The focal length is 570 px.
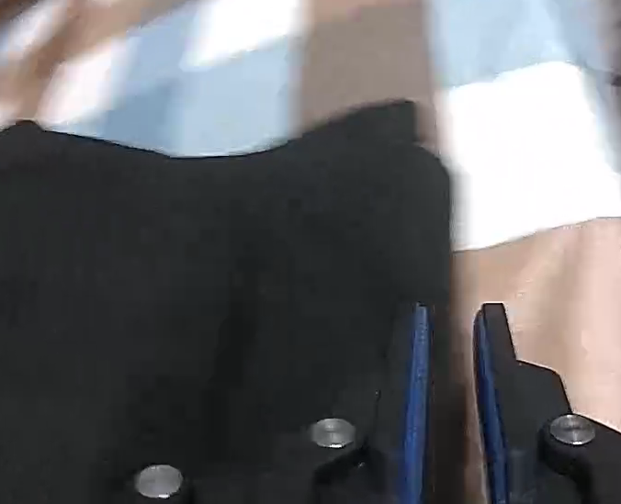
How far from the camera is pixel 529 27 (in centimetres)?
21.1

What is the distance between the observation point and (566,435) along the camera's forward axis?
0.247 ft

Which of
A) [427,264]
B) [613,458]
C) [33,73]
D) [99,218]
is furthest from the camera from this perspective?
[33,73]

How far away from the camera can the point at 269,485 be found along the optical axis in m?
0.076

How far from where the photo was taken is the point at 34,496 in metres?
0.188

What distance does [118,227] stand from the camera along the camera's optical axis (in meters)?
0.229

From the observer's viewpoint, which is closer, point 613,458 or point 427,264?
point 613,458

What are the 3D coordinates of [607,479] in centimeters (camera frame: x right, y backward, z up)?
(3.9, -6.6, -3.3)

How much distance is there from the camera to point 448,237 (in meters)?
0.170

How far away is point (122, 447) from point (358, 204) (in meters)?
0.120

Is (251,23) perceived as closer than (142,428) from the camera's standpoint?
No

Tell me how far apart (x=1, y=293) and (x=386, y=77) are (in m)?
0.209

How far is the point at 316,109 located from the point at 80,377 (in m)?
0.148

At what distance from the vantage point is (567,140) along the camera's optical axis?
0.180 m

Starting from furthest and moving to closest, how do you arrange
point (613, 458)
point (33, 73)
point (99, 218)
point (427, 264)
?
1. point (33, 73)
2. point (99, 218)
3. point (427, 264)
4. point (613, 458)

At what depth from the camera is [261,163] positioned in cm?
21.4

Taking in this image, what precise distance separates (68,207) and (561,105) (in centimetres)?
21.8

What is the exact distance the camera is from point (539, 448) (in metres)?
0.077

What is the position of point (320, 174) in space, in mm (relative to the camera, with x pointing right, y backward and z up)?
(3, -199, 27)

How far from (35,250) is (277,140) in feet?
0.420

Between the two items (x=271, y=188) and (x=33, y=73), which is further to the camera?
(x=33, y=73)

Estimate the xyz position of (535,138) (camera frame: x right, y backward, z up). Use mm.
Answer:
(80, -187, 40)

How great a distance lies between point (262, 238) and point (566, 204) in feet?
0.341
